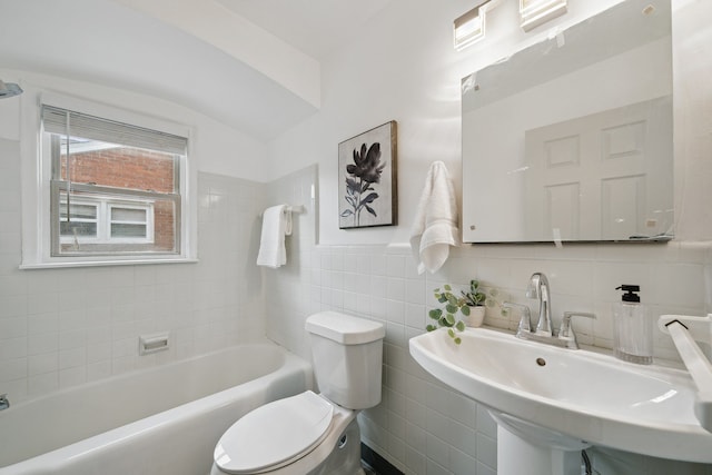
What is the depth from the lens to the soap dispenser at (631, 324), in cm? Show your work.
Opposite edges: (634, 284), (634, 363)
Real size parallel to the image plane ≈ 21.0 cm
Apparent size = 363 - 284 = 79 px
Focal length ≈ 280 px
Distance from the camera = focal length × real size / apparent size = 280 × 21.0 / 79 = 74.4 cm
